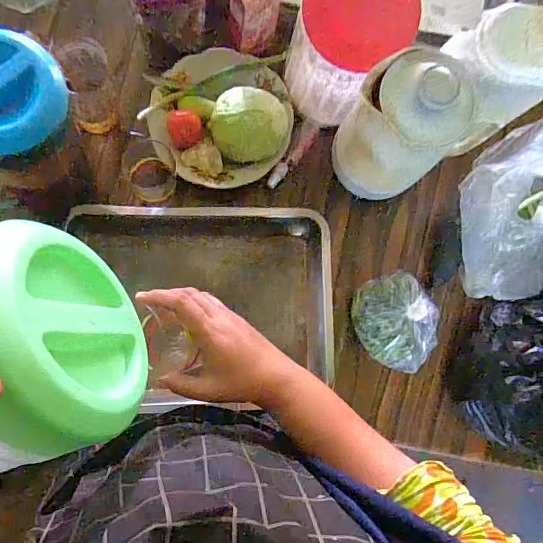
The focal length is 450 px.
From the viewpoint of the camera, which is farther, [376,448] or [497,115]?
[497,115]

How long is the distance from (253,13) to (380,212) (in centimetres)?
33.1

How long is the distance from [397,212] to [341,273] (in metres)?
0.133

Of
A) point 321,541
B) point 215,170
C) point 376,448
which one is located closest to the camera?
point 321,541

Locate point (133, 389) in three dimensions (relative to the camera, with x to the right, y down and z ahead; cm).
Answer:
(-9.8, 8.4, 30.5)

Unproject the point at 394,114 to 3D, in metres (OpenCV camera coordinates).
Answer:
(0.138, -0.176, 0.542)

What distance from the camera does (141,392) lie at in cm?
31.6

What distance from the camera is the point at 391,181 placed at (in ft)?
2.037

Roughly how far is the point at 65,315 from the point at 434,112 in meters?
0.457

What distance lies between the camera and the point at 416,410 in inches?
27.41

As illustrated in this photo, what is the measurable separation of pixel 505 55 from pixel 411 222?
0.240 metres

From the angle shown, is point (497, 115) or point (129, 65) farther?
point (129, 65)

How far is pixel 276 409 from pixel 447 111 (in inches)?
15.39

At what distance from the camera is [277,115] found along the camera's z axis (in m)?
0.647

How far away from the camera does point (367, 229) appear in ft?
2.375

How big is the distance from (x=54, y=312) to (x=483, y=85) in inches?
22.15

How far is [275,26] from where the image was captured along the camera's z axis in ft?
2.265

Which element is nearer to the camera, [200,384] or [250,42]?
[200,384]

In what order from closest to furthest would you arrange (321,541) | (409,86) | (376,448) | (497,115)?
1. (321,541)
2. (376,448)
3. (409,86)
4. (497,115)

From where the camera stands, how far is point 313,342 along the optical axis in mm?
659

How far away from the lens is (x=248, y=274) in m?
0.697

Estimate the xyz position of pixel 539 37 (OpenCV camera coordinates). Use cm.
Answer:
(31.6, -27.4, 58.9)

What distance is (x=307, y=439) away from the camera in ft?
1.208
